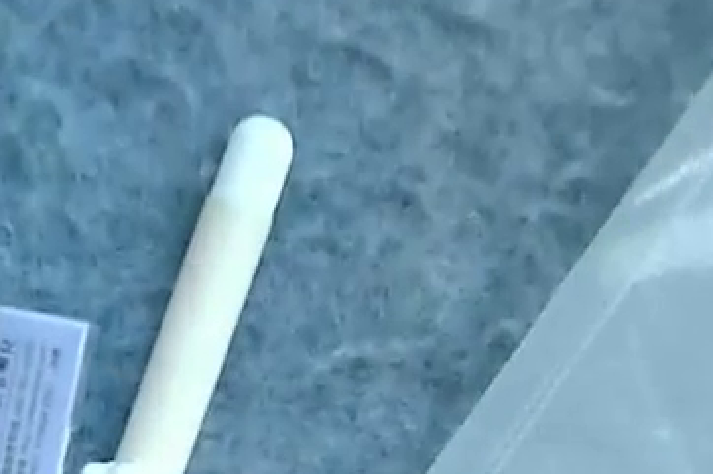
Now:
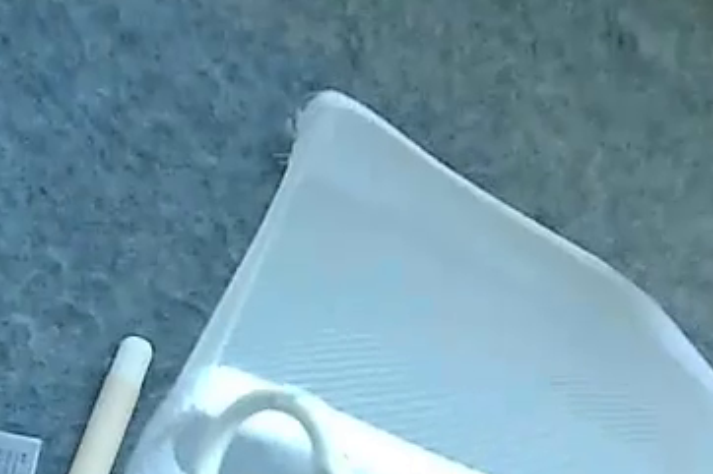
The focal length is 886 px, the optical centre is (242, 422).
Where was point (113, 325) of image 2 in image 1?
[215, 99]
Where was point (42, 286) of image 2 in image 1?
[78, 26]
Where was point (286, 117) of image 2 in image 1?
out of view
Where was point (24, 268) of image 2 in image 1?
out of view
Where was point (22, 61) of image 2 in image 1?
out of view
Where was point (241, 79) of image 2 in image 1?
out of view
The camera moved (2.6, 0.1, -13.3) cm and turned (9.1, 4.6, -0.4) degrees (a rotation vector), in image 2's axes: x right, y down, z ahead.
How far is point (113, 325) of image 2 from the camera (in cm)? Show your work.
Match in image 1: (215, 99)
Lens distortion: small
With the camera's turn undone = (215, 99) rotated by (-9.1, -4.6, 0.4) degrees = (148, 249)
Shift in y = 249 - 325 = -76 px
Pixels from centre = 249 - 422 = -173 px
Depth = (focal length * move down - pixels from centre * move ahead) / shift = (886 * 0.1 - (-173) * (-13.3)) / (-76) = (88.6 - 2300.9) / (-76) = -2212.3 / (-76) = 29.1 cm
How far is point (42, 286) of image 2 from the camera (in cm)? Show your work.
Match in image 1: (78, 26)
Lens distortion: small
With the camera's turn undone = (78, 26) rotated by (-9.1, -4.6, 0.4) degrees = (17, 178)
Shift in y = 178 - 286 = -108 px
Pixels from centre = 178 - 422 = -244 px
Depth = (focal length * move down - pixels from centre * move ahead) / shift = (886 * 0.1 - (-244) * (-13.3)) / (-108) = (88.6 - 3245.2) / (-108) = -3156.6 / (-108) = 29.2 cm
